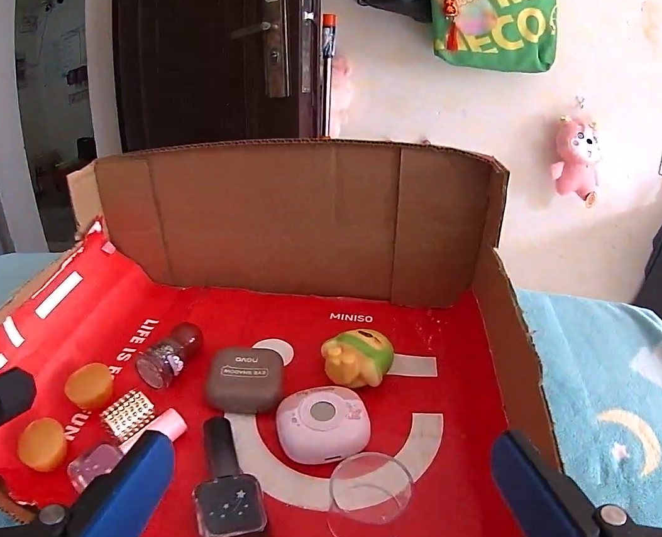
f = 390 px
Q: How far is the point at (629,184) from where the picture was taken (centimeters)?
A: Close to 92.2cm.
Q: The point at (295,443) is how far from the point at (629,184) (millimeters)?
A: 1259mm or so.
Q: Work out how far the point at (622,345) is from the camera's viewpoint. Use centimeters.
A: 28.6cm or so.
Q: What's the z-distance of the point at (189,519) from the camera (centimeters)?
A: Depth: 15.6cm.
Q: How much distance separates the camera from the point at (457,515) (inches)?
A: I'd say 6.2in.
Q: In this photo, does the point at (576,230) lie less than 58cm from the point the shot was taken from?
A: No.
